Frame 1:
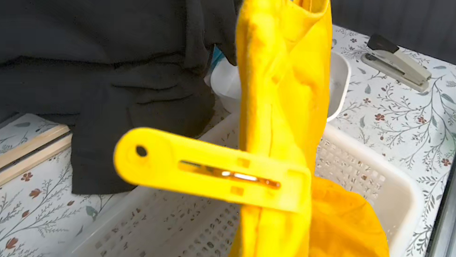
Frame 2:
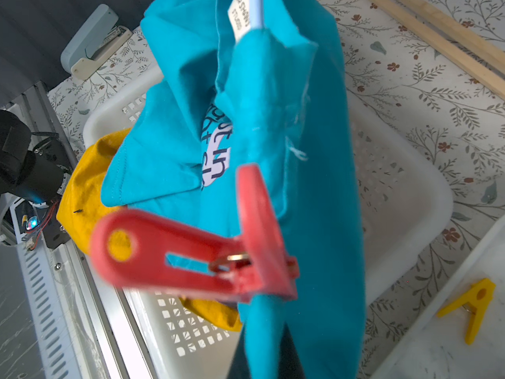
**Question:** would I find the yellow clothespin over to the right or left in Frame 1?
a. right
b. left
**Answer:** b

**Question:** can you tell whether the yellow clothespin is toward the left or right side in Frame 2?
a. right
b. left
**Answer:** a

